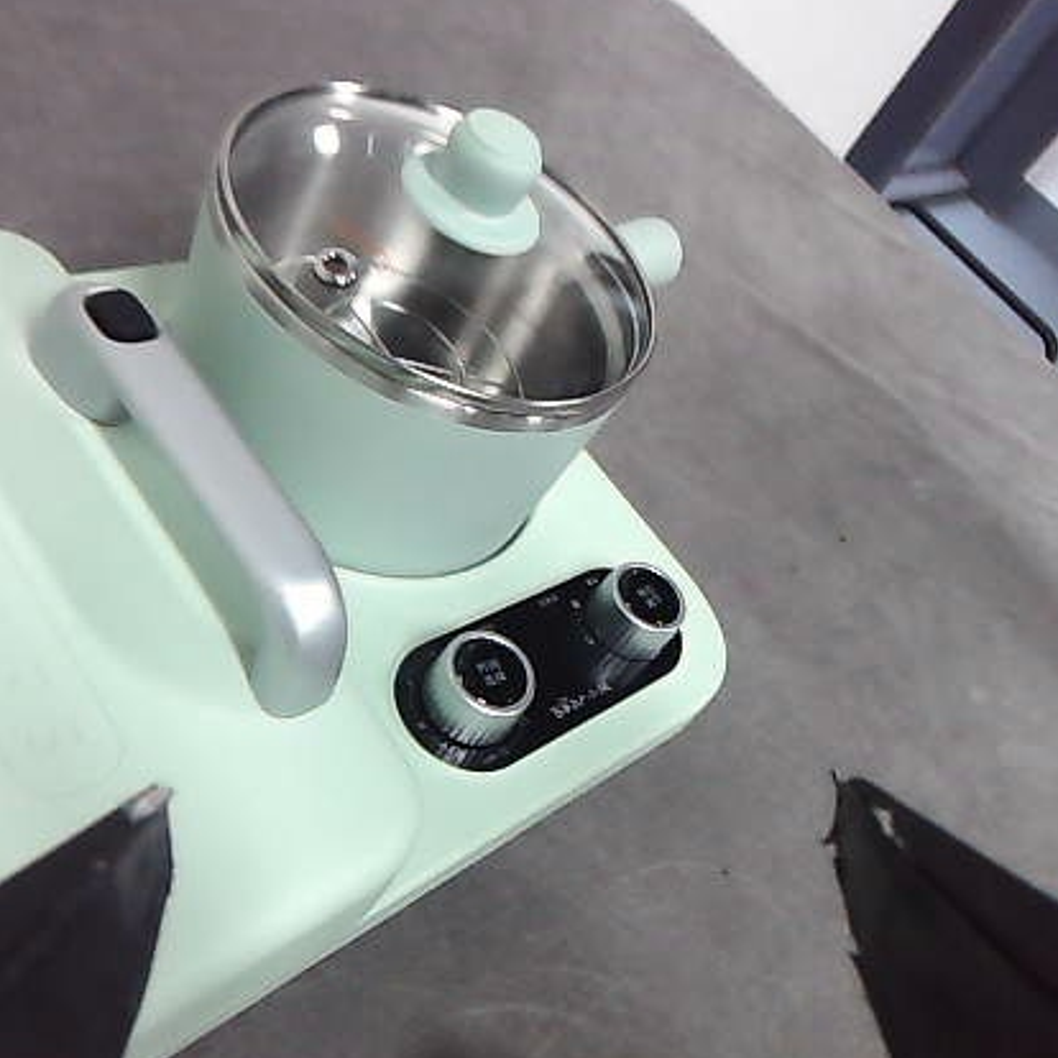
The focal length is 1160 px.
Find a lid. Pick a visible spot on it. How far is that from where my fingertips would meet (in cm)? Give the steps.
Where the fingertips would meet: at (514, 821), depth ≈ 12.3 cm
Lid: at (410, 228), depth ≈ 37.2 cm
Ahead = object depth - fingertip depth = 37.2 - 12.3 = 24.9 cm
Right of the fingertips ≈ -3.1 cm
Down from the fingertips ≈ -13.0 cm
Total distance = sqrt(ahead^2 + right^2 + down^2) = sqrt(24.9^2 + (-3.1)^2 + (-13.0)^2) = 28.3 cm
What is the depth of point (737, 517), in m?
0.612
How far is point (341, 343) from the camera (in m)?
0.337
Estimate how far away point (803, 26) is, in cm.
127.2
